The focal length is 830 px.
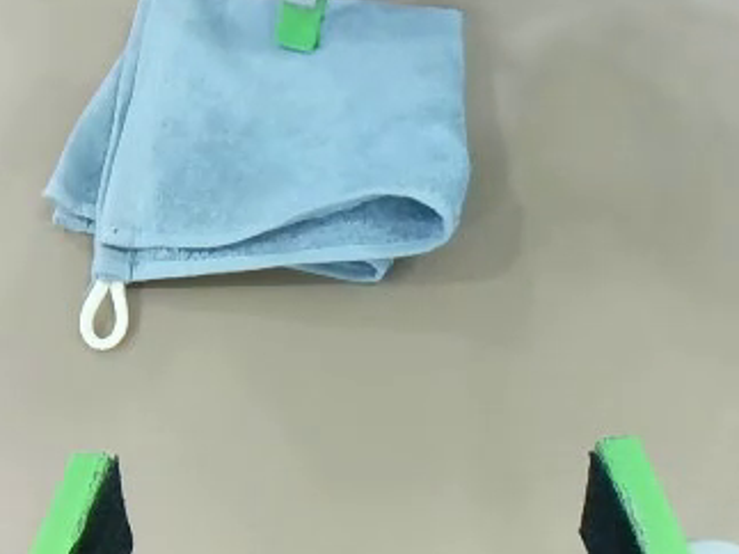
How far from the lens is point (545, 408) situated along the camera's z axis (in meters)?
0.34

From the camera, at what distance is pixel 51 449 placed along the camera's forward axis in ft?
1.08

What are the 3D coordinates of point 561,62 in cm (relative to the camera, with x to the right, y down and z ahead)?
(10.7, -11.8, 44.3)

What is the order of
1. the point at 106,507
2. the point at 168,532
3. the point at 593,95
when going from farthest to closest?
the point at 593,95 > the point at 168,532 > the point at 106,507

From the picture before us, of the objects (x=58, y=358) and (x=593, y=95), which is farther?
(x=593, y=95)

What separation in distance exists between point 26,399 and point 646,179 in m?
0.31

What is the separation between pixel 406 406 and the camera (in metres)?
0.34

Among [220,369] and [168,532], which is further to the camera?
[220,369]

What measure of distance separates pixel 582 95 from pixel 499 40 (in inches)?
2.29

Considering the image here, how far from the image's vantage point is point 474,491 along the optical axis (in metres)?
0.33

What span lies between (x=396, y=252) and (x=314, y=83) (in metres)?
0.11

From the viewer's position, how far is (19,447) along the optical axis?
12.92 inches

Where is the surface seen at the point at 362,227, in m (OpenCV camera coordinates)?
(-0.003, -0.022, 0.378)

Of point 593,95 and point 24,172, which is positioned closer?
point 24,172

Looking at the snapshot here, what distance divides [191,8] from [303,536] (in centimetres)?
28.4

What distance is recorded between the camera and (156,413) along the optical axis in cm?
33.9

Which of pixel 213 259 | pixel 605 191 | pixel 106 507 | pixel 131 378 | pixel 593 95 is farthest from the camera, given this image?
pixel 593 95

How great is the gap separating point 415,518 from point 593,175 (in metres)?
0.19

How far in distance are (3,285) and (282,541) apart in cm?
17.9

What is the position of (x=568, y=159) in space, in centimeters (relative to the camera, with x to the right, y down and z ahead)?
(10.1, -5.9, 41.0)

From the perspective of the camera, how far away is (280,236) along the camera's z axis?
0.38 m

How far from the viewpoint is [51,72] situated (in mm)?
438

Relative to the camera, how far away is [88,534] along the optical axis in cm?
11.0
